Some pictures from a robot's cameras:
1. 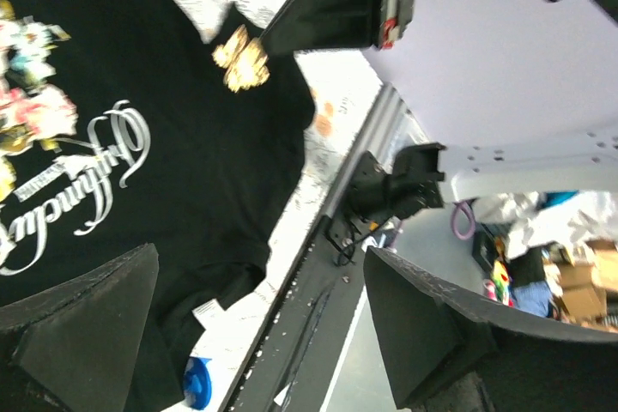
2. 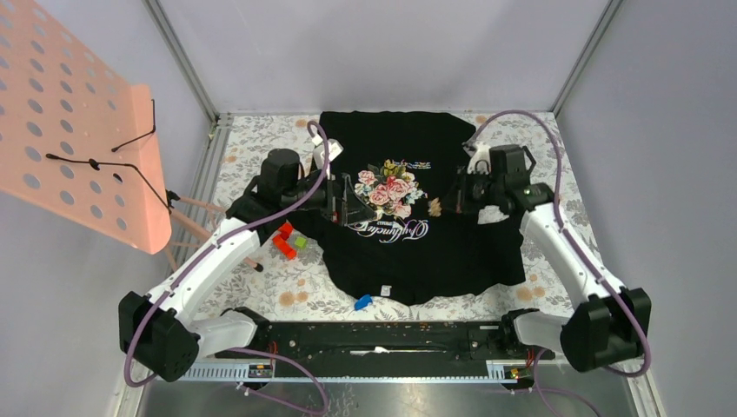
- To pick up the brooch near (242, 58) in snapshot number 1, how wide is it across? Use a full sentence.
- A gripper closing on the brooch near (242, 58) in snapshot number 1 needs an opening of about 35 millimeters.
